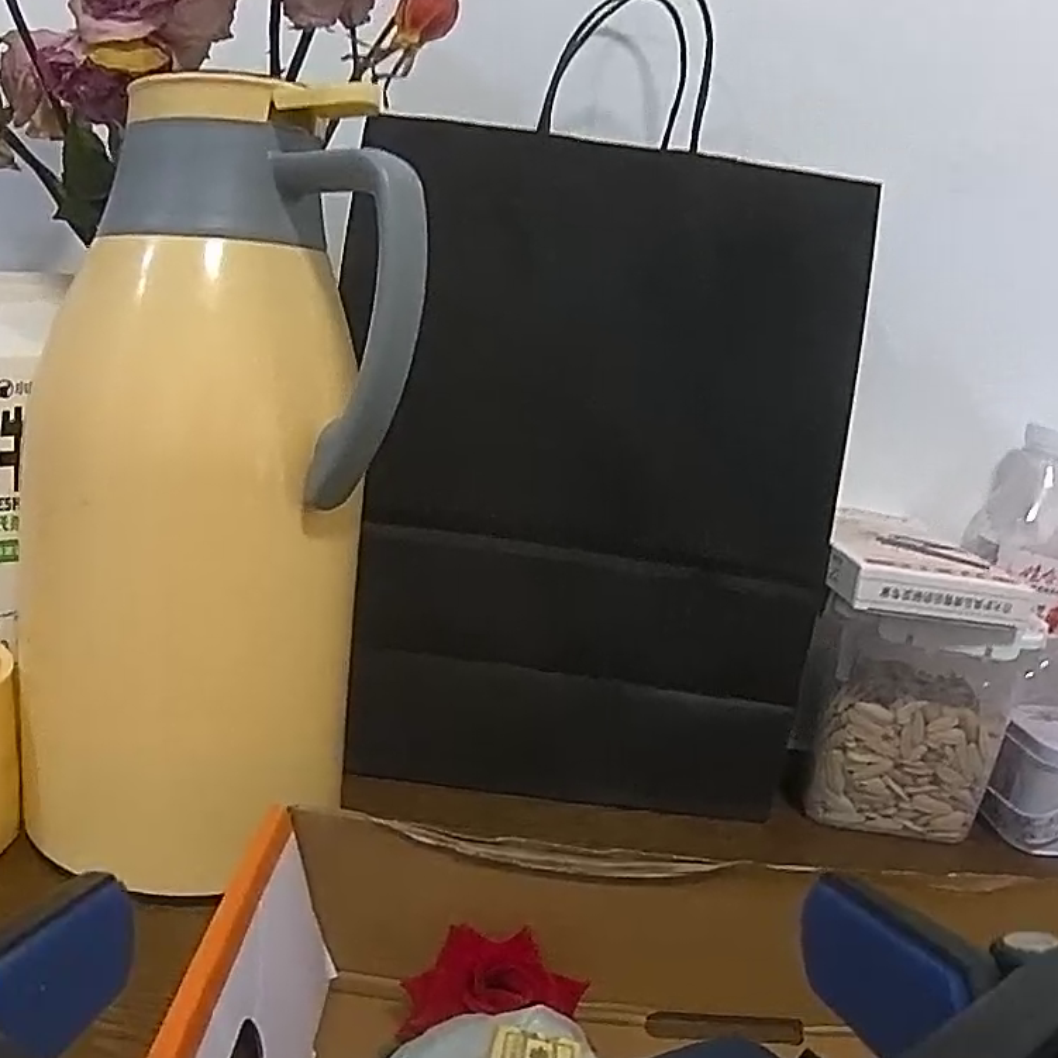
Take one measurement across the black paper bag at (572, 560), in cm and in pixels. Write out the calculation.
Real span ≈ 32.7 cm
Opposite edges: (543, 797), (625, 145)
Span in pixels = √((625 - 543)² + (797 - 145)²) = 657 px
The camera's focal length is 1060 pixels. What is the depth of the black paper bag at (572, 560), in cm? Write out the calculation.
Distance from the camera = focal length × real span / span in pixels = 1060 × 32.7 / 657 = 52.8 cm
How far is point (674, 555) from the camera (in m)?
0.51
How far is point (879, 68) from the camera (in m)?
0.53
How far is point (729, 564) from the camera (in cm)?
50.3
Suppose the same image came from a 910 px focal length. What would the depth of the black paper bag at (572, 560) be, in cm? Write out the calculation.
Distance from the camera = focal length × real span / span in pixels = 910 × 32.7 / 657 = 45.3 cm
